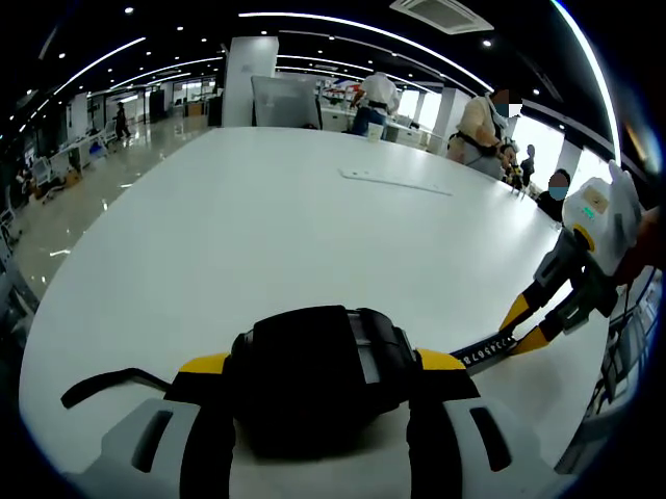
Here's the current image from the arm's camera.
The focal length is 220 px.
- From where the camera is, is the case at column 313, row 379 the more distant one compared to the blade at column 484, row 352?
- no
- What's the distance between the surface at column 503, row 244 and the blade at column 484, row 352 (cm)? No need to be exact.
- approx. 34 cm
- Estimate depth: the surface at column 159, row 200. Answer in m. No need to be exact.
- approx. 0.27 m
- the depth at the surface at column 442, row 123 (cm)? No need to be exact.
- approx. 384 cm
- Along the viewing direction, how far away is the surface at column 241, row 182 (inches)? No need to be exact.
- approx. 14 in
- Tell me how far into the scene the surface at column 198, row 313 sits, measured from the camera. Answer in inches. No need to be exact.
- approx. 6 in
